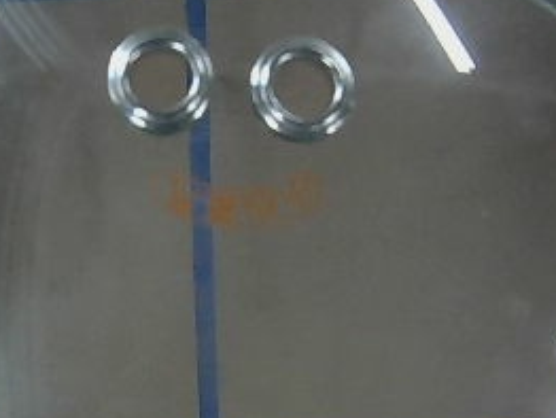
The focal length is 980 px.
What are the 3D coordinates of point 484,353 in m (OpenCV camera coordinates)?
(0.094, 0.067, 0.462)

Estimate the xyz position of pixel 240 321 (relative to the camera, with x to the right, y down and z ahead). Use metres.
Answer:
(-0.017, 0.051, 0.448)

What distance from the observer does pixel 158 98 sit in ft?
0.842

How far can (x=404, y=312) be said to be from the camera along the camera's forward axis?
45.4cm

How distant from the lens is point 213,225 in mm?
408

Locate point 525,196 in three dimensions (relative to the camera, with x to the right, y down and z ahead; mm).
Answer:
(99, -5, 412)

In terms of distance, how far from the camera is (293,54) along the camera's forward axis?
0.253 m

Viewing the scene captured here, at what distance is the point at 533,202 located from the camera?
414mm

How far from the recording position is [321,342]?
0.462 meters

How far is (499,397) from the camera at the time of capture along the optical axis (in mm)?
471

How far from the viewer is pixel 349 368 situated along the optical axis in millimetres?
456

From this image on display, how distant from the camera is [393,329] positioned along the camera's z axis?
0.457m
